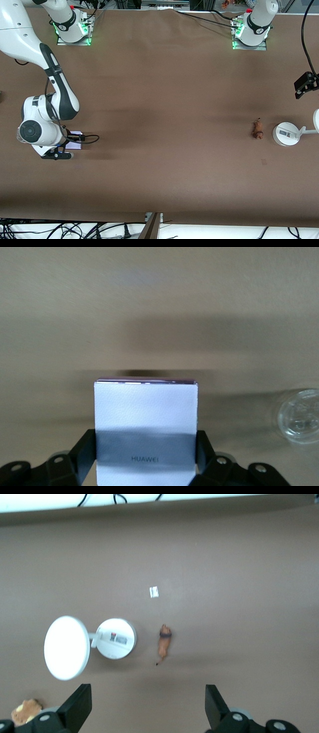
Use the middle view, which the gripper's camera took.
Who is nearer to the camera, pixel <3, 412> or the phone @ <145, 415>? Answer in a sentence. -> The nearer one is the phone @ <145, 415>.
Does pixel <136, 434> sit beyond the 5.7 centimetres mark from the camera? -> yep
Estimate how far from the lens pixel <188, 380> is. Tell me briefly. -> Maybe 13.6 centimetres.
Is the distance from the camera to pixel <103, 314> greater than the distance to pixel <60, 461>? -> yep
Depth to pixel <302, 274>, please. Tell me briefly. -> 15.6 centimetres, roughly.
